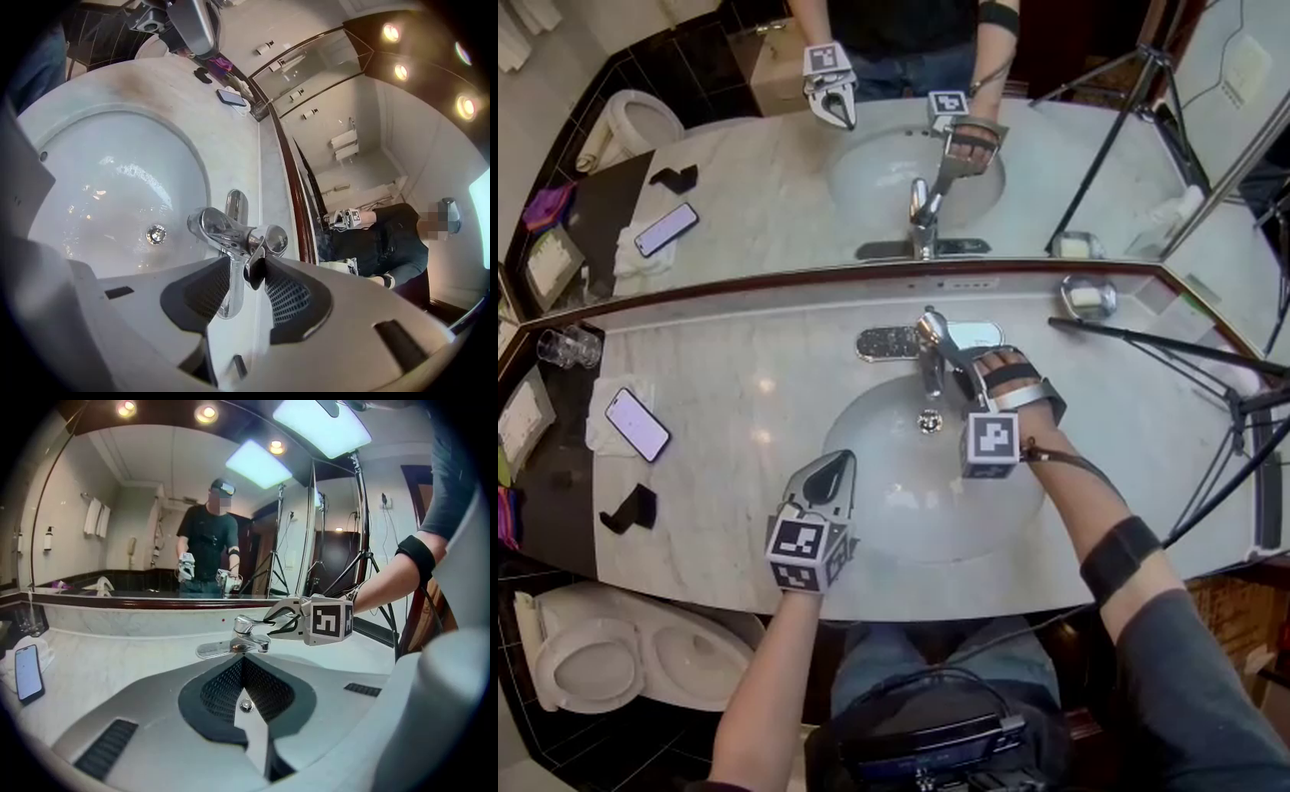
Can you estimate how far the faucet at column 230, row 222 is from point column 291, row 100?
136.9 cm
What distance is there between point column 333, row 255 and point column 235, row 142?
86.9 cm
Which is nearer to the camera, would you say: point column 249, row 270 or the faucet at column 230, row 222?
point column 249, row 270
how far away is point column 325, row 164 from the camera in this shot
142.7 cm
